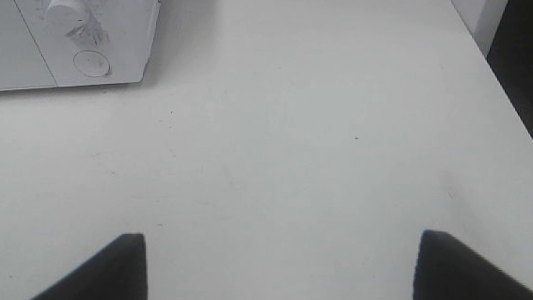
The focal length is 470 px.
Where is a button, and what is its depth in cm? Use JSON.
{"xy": [91, 63], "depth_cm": 49.9}
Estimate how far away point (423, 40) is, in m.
0.582
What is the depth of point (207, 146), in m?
0.476
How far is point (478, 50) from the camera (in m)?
0.566
